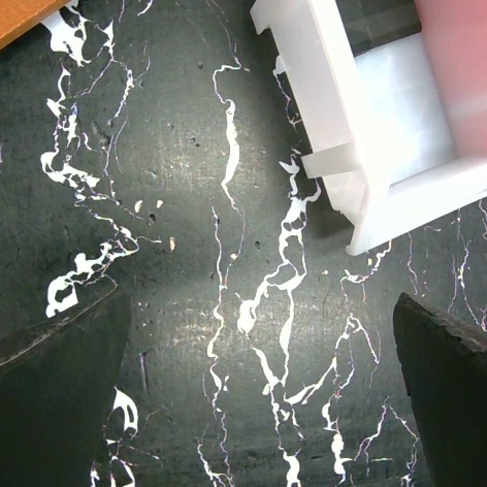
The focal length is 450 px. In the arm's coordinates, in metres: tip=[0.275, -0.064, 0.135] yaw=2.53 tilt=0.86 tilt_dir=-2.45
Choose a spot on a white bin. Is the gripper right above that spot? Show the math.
White bin: at (429, 112)
Where the gripper would land: (201, 262)
Gap right in the image ≈ 0.153 m
Gap up in the image ≈ 0.097 m
Image right, in the arm's axes = (cos(yaw), sin(yaw)) = (cos(2.53), sin(2.53)) = (-0.819, 0.574)
Image up, in the arm's axes = (-sin(yaw), cos(yaw)) = (-0.574, -0.819)
Move = gap right × image right + gap up × image up = 0.153 × (-0.819, 0.574) + 0.097 × (-0.574, -0.819) = (-0.181, 0.008) m
Goal = tip + move = (0.275, -0.064) + (-0.181, 0.008) = (0.094, -0.056) m
Length of the move = √((-0.181)² + 0.008²) = 0.181 m
Lined up (within 0.02 m)? 0.181 ≥ 0.02, so no
